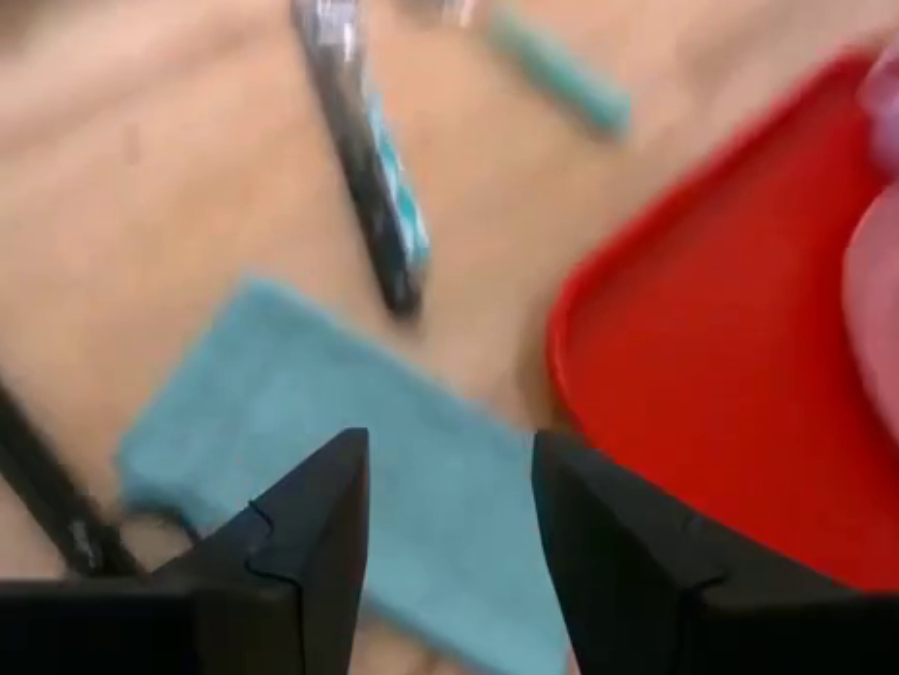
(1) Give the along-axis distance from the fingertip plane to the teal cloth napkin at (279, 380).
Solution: 0.196 m along the approach axis.
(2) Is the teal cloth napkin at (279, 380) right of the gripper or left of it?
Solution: left
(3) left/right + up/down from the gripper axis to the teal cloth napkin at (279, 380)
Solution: Move 0.073 m left and 0.065 m down.
